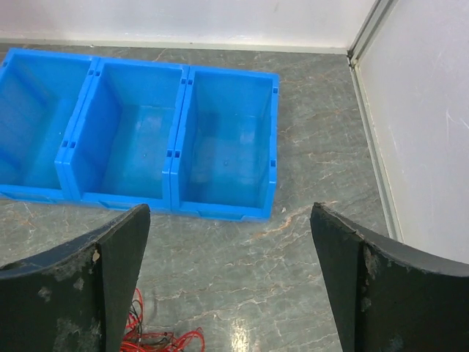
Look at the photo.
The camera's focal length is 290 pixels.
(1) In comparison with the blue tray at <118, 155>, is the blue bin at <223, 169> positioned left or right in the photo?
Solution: Right
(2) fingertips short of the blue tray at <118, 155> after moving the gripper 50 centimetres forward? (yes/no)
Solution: No
